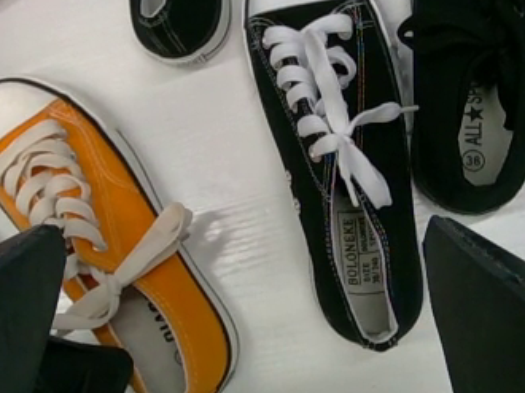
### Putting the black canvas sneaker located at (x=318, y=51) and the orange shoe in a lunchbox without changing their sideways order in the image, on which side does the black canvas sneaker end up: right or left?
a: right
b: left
a: right

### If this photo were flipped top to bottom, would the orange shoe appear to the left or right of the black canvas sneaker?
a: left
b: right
a: left

